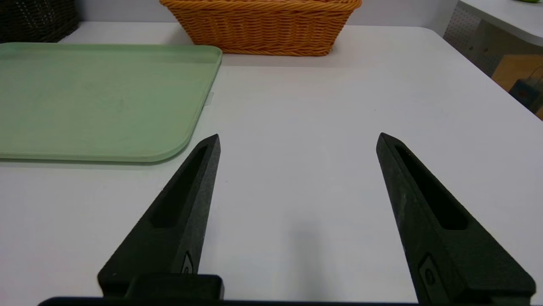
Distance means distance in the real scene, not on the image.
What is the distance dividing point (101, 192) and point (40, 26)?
402 millimetres

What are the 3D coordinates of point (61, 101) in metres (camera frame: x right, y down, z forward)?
(-0.266, -0.067, 0.341)

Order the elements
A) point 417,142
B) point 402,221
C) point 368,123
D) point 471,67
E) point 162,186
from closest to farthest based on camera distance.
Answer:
point 402,221, point 162,186, point 417,142, point 368,123, point 471,67

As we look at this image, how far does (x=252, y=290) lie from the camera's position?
0.585ft

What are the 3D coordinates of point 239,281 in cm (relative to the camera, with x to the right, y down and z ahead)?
(-2.3, 8.4, 18.3)

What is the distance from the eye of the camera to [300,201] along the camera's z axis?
0.23 m

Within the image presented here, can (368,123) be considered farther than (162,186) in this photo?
Yes

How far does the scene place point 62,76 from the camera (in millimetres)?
387

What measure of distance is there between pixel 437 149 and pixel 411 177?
0.23 meters

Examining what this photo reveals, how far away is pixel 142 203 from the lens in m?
0.23

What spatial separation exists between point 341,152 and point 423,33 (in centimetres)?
41.8

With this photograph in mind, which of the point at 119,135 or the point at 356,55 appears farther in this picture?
the point at 356,55

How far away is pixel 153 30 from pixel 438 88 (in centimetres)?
51.9

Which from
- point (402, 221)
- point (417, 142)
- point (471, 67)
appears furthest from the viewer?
point (471, 67)

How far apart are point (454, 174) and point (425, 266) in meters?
0.22

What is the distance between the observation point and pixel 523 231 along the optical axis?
0.695 feet

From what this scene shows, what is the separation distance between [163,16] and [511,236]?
0.66 metres

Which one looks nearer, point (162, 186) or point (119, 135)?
point (162, 186)

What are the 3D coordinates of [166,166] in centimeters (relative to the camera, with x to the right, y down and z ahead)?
(-10.2, 1.1, 26.2)

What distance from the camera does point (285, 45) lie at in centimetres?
43.7

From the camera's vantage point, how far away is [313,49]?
1.436 ft

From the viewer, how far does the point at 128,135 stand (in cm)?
29.4

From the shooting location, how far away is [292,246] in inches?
7.95
